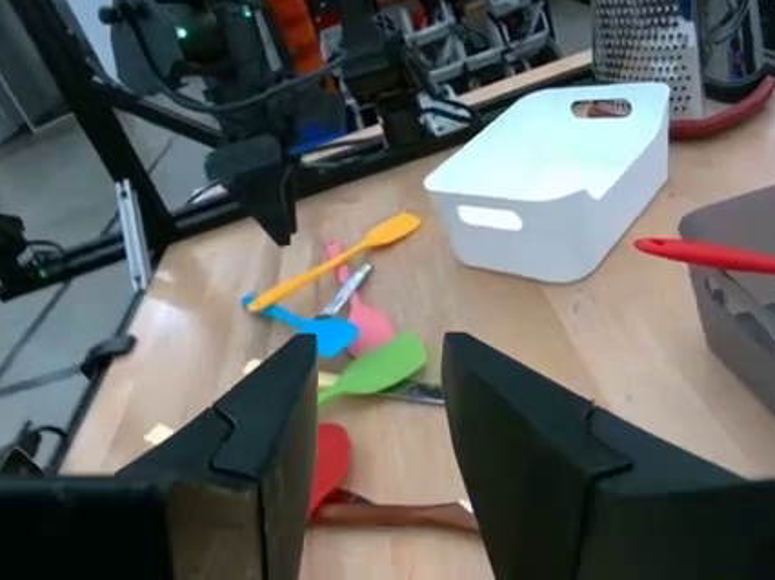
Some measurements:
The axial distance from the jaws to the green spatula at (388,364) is 28.1 cm.
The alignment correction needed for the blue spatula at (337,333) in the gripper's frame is 0.1 cm to the right and 16.0 cm down.
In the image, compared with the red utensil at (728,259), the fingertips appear lower.
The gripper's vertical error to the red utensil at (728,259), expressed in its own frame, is 4.5 cm down.
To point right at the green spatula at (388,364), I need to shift 3.8 cm to the right and 17.1 cm down.
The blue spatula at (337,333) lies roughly 34.7 cm from the fingertips.
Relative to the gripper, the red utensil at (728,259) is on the right.
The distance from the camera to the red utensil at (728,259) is 28.4 cm.
